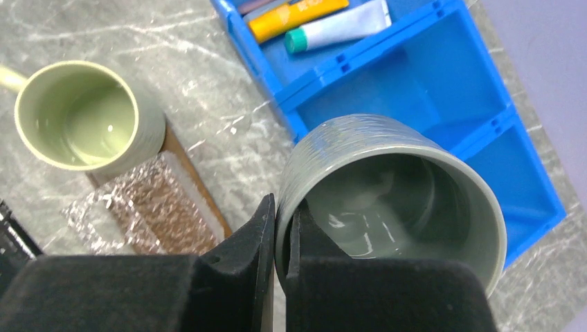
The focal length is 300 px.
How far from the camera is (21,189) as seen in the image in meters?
0.333

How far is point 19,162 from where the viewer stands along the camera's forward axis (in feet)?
1.091

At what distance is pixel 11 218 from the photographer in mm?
331

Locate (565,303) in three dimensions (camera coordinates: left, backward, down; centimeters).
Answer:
(-47.1, -52.7, 24.7)

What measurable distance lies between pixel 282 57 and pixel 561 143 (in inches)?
19.42

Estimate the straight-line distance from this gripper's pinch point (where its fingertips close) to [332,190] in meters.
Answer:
0.047

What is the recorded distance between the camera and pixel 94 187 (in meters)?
0.343

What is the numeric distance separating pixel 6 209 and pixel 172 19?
288 millimetres

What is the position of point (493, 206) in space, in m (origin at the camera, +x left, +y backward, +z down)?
(-0.077, -0.118, 0.017)

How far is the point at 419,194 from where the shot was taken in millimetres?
176

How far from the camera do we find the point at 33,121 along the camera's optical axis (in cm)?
24.9

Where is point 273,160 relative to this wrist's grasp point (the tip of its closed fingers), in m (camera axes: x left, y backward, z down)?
(0.029, -0.252, -0.024)

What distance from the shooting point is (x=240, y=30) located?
337 millimetres

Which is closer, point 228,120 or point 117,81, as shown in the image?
point 117,81

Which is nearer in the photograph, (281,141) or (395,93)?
(281,141)

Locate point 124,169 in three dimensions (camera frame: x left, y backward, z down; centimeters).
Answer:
(15.7, -26.9, 0.5)

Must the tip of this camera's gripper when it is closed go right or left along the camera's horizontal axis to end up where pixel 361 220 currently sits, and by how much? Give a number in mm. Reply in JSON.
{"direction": "right", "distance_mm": 45}

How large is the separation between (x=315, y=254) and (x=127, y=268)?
0.053 meters

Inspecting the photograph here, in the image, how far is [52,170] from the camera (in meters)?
0.340

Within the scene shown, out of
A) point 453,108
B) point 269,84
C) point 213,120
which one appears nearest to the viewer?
point 269,84

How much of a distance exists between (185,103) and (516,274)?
58.7 centimetres

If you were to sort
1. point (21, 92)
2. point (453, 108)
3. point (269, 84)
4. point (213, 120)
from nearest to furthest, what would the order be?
point (21, 92) < point (269, 84) < point (213, 120) < point (453, 108)

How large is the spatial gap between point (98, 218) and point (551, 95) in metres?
0.639

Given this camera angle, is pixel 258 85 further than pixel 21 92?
Yes

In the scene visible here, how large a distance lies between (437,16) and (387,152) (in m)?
0.304

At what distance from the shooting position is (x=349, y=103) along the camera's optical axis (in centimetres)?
42.6

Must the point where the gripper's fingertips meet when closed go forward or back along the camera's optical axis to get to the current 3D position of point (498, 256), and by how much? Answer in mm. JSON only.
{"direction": "back", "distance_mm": 27}
